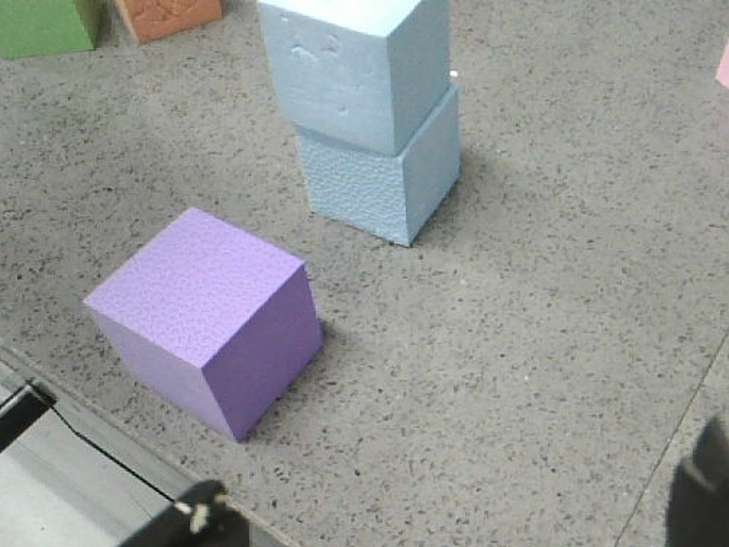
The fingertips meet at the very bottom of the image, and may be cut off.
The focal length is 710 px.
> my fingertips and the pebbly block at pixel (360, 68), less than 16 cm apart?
No.
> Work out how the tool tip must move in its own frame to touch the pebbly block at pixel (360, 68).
Left 3.6 cm / up 6.8 cm / forward 20.9 cm.
